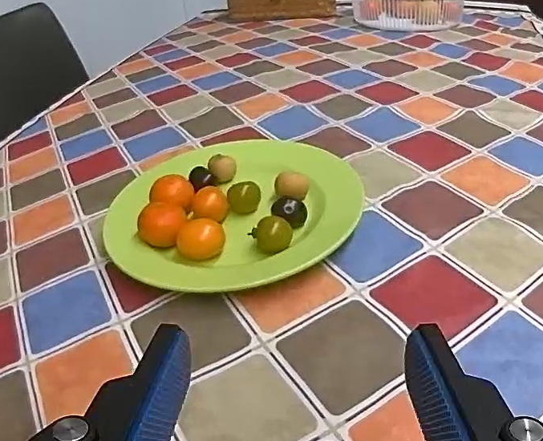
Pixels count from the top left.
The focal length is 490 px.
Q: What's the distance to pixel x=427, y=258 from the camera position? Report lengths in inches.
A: 14.1in
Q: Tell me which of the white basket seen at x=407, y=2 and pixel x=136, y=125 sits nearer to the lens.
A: Pixel x=136, y=125
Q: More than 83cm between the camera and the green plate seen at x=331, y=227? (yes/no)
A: No
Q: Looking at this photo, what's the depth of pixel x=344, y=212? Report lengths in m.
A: 0.390m
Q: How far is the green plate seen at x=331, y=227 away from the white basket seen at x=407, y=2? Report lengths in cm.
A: 71.1cm
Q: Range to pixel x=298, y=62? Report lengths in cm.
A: 78.5cm
